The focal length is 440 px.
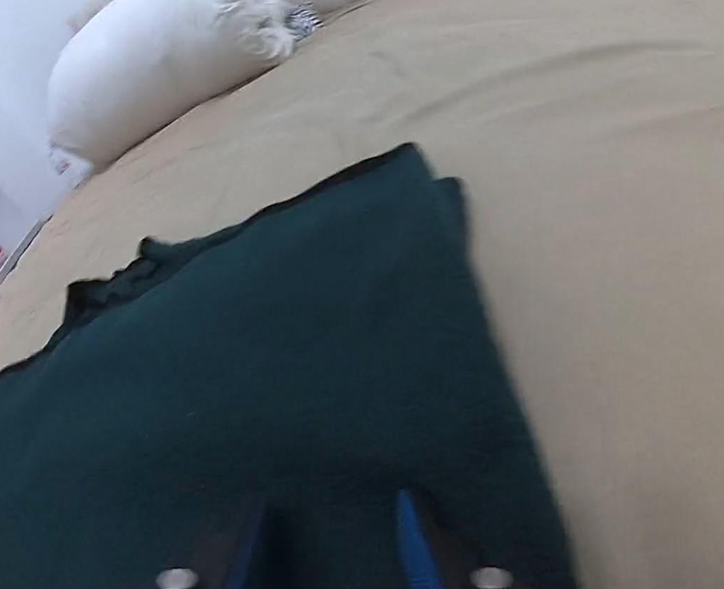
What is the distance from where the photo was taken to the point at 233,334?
187 mm

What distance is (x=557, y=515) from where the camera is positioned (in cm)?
10.0

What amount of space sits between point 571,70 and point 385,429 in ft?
1.229

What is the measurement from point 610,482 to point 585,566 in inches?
1.03

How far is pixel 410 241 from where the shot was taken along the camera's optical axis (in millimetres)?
188

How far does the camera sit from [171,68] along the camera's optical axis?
0.930 metres

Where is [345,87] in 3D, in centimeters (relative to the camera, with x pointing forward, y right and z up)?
(53.9, -1.7, 28.3)

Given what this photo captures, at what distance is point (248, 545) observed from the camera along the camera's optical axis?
80 millimetres

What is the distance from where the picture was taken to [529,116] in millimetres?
281

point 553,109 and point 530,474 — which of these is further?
point 553,109

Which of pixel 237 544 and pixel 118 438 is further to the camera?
pixel 118 438

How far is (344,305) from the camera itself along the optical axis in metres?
0.174

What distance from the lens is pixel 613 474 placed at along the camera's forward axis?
102 millimetres

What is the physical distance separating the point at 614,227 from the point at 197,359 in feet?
0.658

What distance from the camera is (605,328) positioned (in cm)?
13.9

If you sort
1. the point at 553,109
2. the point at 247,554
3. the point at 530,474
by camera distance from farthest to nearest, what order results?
the point at 553,109
the point at 530,474
the point at 247,554

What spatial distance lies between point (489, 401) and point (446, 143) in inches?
8.46

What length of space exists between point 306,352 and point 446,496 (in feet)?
0.258

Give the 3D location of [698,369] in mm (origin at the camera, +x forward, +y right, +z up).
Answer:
(112, 114, -18)

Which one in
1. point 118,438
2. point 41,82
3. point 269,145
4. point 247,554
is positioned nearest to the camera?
point 247,554

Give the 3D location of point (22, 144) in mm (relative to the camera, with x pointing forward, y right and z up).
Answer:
(1471, -1521, 810)

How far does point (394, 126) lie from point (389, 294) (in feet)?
0.797

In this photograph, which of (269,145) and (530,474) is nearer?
(530,474)
